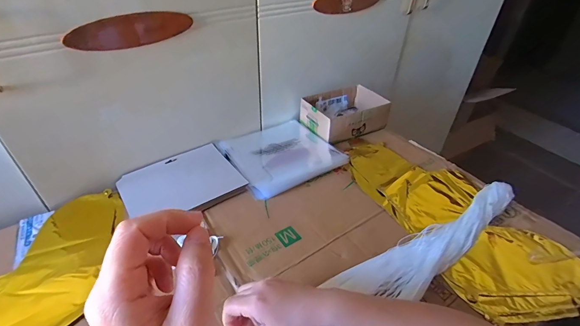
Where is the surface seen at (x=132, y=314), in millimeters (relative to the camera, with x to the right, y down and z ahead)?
(-74, 72, 143)

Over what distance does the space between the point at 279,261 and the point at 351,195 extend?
0.677 ft

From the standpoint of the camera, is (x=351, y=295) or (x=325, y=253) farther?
(x=325, y=253)

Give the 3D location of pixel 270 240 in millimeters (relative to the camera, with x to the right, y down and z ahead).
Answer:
(-33, 128, 503)

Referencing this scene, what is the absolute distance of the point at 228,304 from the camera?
33.4 centimetres

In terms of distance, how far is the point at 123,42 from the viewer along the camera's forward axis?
0.49m

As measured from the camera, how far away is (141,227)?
15.9cm

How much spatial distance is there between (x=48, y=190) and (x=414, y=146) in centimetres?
77.0

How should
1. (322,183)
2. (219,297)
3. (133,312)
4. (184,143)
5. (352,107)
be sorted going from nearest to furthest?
(133,312) < (219,297) < (322,183) < (184,143) < (352,107)

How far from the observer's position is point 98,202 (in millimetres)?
568

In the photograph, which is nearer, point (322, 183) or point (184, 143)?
point (322, 183)

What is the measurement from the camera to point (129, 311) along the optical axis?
14.3 cm

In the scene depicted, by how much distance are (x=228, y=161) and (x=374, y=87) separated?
0.62 metres

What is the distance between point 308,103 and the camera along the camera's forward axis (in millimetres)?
742

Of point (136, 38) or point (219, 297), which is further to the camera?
point (136, 38)

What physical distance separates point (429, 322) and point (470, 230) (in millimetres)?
235

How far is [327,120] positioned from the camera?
0.69 meters

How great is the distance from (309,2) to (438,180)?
46.8cm

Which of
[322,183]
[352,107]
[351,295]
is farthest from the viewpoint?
[352,107]

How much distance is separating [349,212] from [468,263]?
0.646 feet

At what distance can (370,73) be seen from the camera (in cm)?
103.7

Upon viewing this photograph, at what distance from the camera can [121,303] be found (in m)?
0.14

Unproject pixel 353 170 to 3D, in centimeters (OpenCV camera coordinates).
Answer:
(13.5, 1.6, 65.4)
